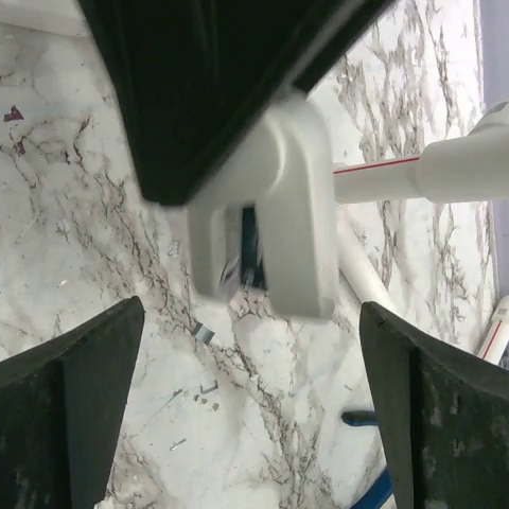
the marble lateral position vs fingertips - 12 cm left
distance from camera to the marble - 23 cm
